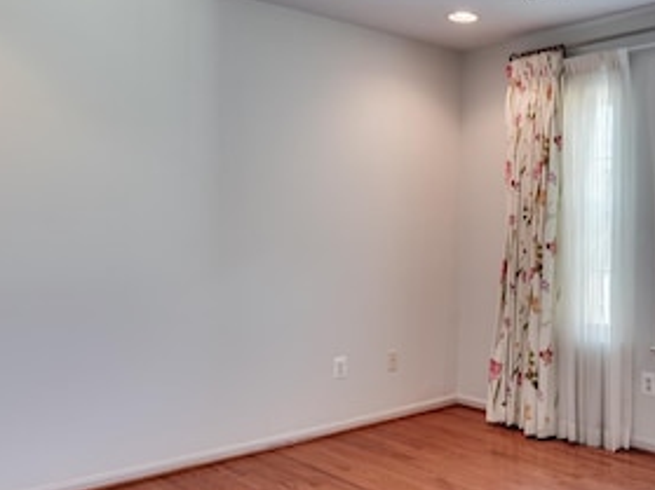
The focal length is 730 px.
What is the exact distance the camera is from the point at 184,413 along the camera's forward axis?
391cm

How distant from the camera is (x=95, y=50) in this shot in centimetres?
361

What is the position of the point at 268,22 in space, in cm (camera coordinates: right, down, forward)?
(-29, -121, 411)

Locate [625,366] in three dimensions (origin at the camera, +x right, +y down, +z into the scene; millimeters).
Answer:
(1625, 671, 3755)

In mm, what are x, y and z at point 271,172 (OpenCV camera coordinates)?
(-277, -399, 4146)

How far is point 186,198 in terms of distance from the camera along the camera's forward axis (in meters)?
3.88

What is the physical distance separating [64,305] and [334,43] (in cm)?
204

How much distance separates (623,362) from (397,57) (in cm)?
233

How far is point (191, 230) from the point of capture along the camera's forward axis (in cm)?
390

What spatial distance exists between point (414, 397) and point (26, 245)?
2.45m

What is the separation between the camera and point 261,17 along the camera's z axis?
409cm

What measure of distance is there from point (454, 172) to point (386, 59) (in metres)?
0.89

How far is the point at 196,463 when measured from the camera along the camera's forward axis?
3.93 m

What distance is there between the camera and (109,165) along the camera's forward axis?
144 inches

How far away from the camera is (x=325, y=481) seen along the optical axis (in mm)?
3589

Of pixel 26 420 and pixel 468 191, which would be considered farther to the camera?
pixel 468 191

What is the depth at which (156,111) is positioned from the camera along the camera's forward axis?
3.78 meters

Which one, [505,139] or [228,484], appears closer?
[228,484]

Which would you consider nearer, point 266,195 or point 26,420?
point 26,420

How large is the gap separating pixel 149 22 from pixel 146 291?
1.29 meters

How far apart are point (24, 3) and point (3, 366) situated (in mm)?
1536
